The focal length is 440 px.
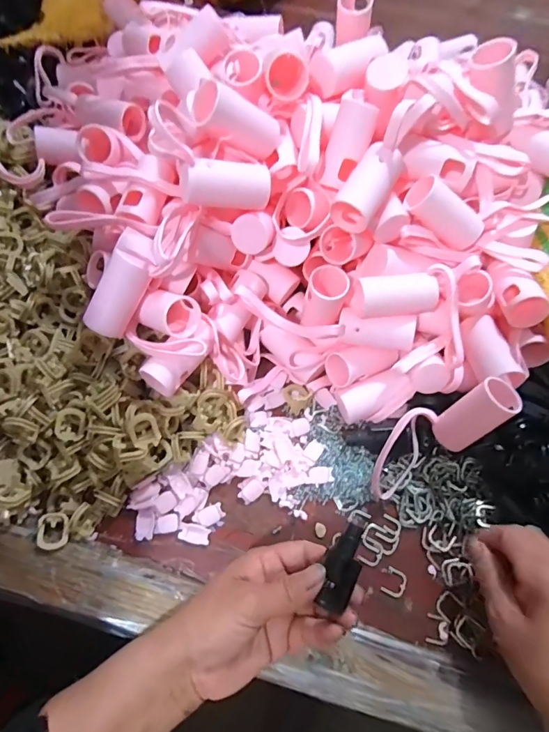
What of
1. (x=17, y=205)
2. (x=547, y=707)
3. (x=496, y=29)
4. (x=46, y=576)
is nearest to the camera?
(x=547, y=707)

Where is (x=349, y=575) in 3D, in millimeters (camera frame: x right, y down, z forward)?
(49, 137, 285)

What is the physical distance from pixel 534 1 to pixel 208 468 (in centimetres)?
77.5

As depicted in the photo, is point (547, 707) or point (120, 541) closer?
point (547, 707)

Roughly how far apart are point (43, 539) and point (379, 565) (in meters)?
0.26

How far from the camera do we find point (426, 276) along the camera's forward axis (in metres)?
0.34

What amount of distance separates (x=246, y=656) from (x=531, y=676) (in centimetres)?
16.8

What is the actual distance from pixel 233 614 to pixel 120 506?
139 mm

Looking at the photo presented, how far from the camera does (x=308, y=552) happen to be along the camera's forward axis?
0.988 feet

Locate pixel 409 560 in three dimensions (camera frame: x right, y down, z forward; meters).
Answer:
(0.107, 0.155, 0.347)

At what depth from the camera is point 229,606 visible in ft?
0.85

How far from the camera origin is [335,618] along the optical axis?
27.5cm

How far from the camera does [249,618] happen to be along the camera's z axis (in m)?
0.26

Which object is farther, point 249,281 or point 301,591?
point 249,281

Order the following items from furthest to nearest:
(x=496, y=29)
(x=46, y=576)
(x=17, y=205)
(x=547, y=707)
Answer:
(x=496, y=29) > (x=17, y=205) > (x=46, y=576) > (x=547, y=707)

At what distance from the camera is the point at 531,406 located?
0.38 meters

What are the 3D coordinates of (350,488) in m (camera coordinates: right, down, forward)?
(0.062, 0.101, 0.360)

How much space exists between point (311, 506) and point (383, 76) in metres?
0.35

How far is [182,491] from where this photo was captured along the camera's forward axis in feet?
1.17

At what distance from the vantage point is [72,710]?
24.9cm

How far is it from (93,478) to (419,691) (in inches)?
11.11

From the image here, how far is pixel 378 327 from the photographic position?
35.4 cm

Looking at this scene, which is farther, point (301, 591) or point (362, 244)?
point (362, 244)
